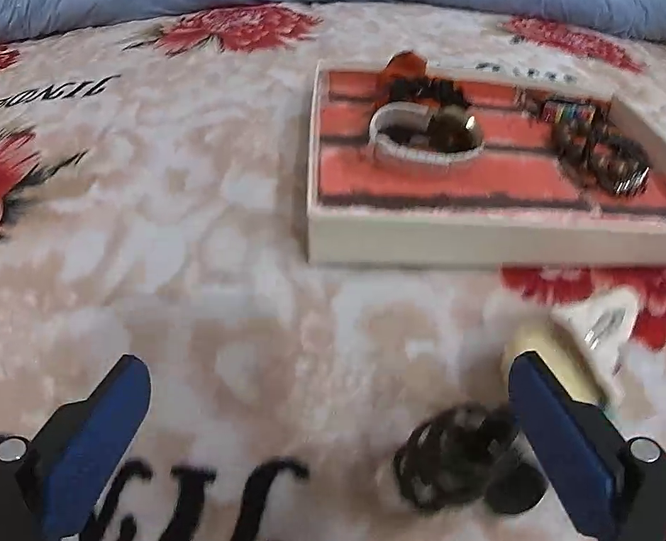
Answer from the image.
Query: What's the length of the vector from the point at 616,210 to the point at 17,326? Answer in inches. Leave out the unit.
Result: 15.9
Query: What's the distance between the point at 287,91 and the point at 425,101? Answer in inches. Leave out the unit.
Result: 5.8
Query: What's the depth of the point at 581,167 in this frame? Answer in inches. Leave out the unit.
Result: 12.3
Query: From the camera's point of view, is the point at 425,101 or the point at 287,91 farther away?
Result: point at 287,91
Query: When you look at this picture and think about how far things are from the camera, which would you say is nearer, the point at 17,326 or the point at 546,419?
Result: point at 546,419
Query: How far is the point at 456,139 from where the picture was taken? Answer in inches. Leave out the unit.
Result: 11.5
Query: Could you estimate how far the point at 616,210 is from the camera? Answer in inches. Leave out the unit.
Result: 11.0
